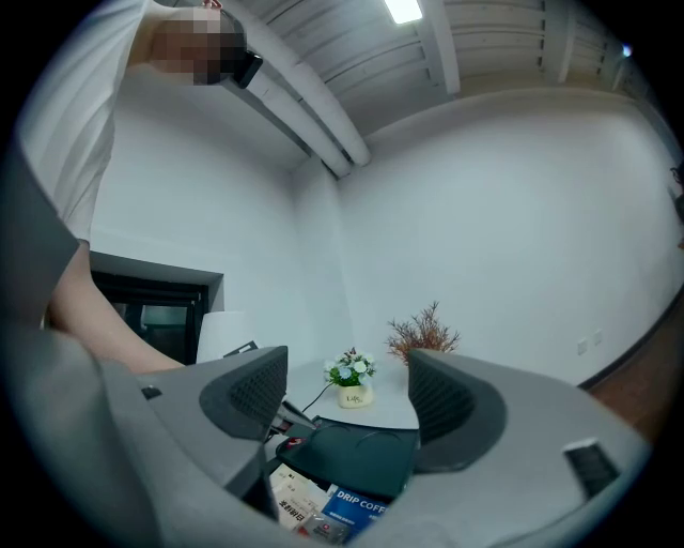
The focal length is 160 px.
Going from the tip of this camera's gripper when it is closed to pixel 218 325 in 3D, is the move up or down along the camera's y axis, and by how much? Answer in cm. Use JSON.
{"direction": "down", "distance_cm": 7.5}

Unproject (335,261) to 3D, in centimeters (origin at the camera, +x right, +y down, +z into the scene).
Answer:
(-6.1, -6.8, 111.4)

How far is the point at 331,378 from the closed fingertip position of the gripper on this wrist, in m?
0.478

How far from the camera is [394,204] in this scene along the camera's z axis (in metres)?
1.152

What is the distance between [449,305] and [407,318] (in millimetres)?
285

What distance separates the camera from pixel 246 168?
102.0cm

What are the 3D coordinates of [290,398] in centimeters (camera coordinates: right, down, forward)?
(-21.7, 51.3, 53.3)

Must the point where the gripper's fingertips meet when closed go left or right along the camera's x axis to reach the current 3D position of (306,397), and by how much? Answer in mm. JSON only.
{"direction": "left", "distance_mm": 142}

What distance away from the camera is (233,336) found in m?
0.318

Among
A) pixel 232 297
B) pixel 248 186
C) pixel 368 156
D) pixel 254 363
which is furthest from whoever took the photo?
pixel 368 156

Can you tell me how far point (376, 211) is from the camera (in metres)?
1.218

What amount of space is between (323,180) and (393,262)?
92.4 cm

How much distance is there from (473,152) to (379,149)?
2.634ft

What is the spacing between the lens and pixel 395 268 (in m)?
1.102

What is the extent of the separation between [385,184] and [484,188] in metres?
0.749

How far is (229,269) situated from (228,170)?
72.6cm

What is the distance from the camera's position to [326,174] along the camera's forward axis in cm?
132.7

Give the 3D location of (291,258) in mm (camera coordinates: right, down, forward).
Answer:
(-404, -100, 1198)

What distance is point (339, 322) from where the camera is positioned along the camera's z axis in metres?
1.027

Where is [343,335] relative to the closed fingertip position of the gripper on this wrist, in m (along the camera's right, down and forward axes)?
(0.005, 0.362, 0.893)

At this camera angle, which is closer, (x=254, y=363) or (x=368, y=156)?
(x=254, y=363)

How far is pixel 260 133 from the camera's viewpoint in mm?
1033

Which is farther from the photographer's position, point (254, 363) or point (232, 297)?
point (232, 297)

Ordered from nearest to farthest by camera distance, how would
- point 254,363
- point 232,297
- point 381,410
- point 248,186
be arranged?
point 254,363, point 381,410, point 232,297, point 248,186

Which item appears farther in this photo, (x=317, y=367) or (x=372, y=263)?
(x=372, y=263)

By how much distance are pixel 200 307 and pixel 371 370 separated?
0.981 metres

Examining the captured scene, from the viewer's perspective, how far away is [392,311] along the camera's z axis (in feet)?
3.527
